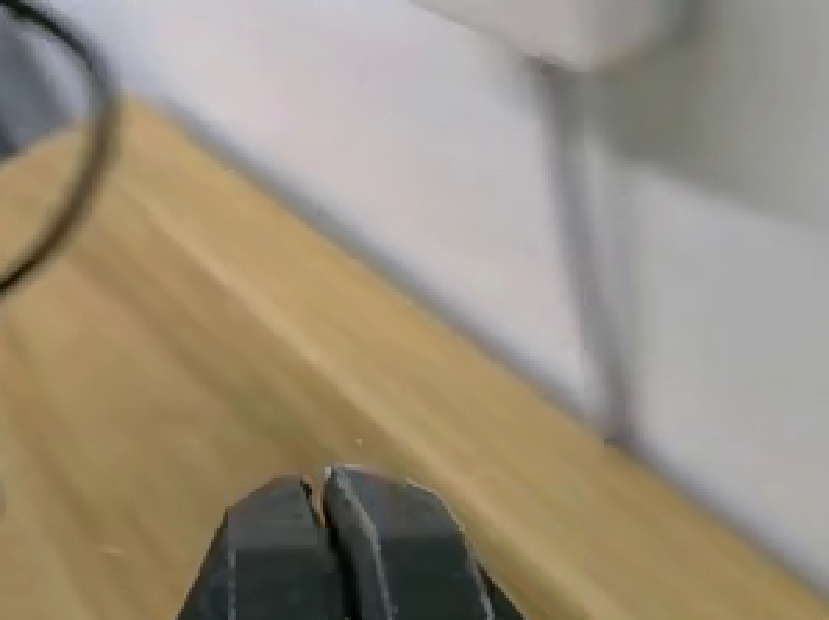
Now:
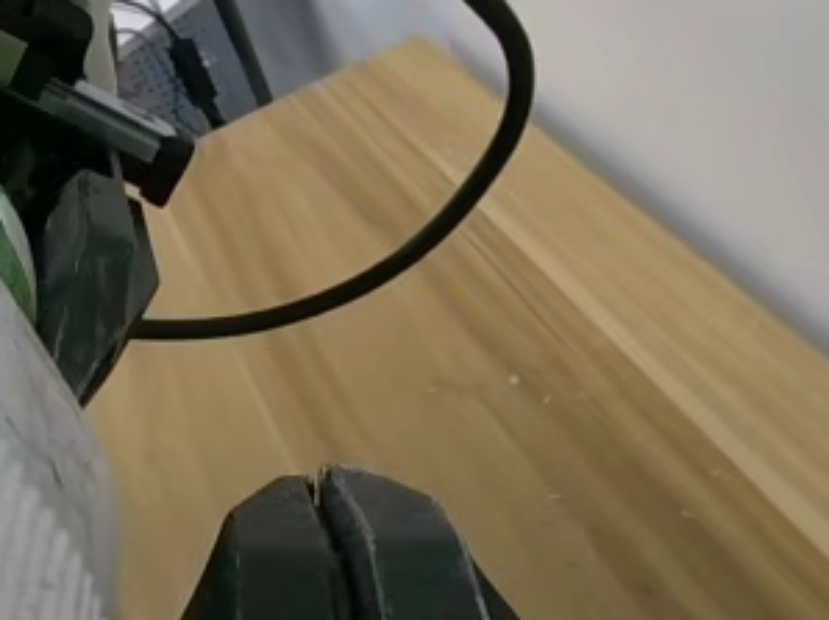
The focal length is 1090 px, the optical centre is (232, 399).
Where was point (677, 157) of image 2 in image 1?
[343, 185]
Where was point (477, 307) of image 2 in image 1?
[186, 337]
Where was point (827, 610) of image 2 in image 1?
[487, 565]
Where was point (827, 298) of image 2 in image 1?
[473, 297]
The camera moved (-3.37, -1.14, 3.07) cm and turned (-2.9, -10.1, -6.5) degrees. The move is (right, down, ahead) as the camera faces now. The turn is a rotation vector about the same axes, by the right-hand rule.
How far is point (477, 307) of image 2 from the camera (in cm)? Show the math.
Same point in image 1: (186, 337)
Lens distortion: small
With the camera's turn undone = (186, 337) rotated by (2.9, 10.1, 6.5) degrees = (390, 287)
Shift in x = 390 - 477 = -87 px
Pixels from centre = 390 - 232 = 158 px
Depth = (focal length × move right - pixels from centre × move ahead) / shift = (1090 × (-3.37) - 158 × 3.07) / (-87) = (-3673.3 - 485.06) / (-87) = -4158.36 / (-87) = 47.8 cm
